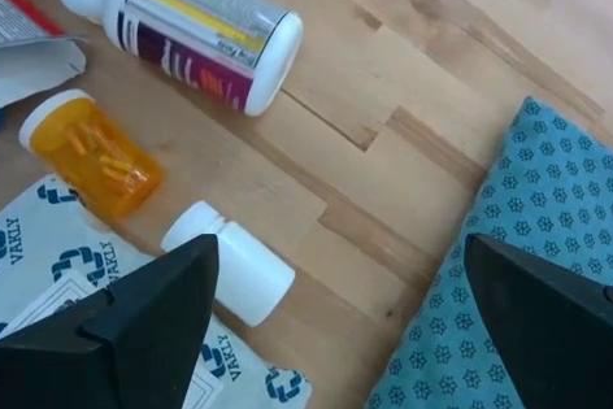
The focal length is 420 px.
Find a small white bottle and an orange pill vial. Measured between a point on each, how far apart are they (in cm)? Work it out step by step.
Small white bottle: at (229, 262), depth ≈ 22.9 cm
Orange pill vial: at (92, 142), depth ≈ 23.8 cm
Gap across the image ≈ 10.3 cm
Depth gap = 23.8 - 22.9 = 0.9 cm
Total distance = √(gap across the image² + depth gap²) = √(10.3² + 0.9²) = 10.3 cm
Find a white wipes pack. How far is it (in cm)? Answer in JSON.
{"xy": [17, 272], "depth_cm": 20.5}
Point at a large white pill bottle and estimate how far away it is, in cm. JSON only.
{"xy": [181, 21], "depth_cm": 21.8}
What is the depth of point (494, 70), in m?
0.31
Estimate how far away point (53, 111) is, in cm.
22.3
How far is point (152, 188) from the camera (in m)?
0.25
